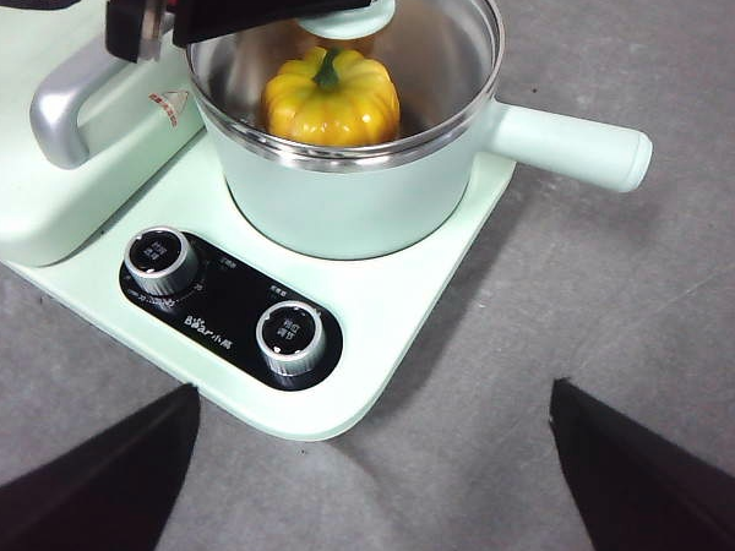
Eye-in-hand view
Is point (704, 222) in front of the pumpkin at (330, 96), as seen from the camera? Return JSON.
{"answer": false}
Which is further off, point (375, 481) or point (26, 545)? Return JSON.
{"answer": "point (375, 481)"}
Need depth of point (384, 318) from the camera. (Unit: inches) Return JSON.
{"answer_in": 11.7}
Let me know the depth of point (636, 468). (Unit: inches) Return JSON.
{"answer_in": 3.4}
